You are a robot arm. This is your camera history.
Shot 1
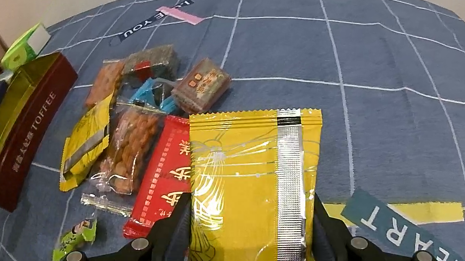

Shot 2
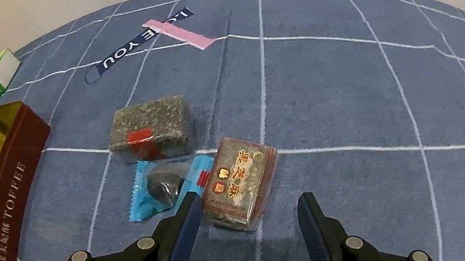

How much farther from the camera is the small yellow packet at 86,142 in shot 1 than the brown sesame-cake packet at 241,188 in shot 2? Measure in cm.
5.0 cm.
